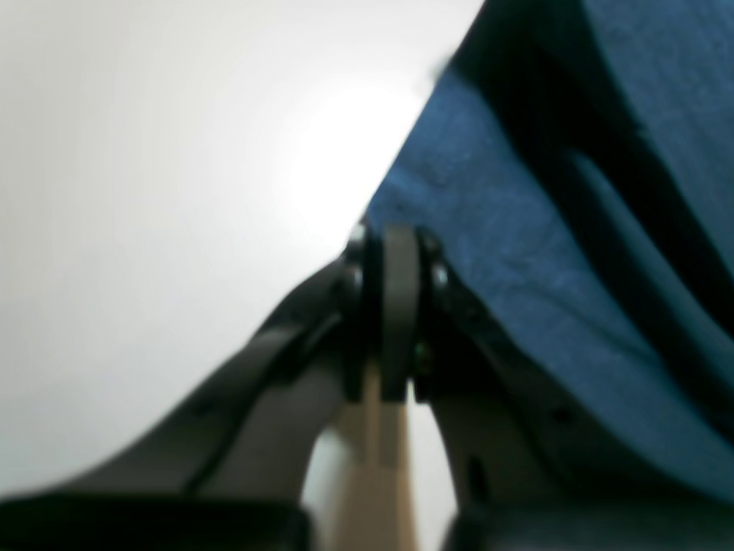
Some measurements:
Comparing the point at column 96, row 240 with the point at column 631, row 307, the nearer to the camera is the point at column 96, row 240.
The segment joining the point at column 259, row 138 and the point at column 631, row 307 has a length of 139 millimetres.
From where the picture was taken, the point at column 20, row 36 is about 122 millimetres away.
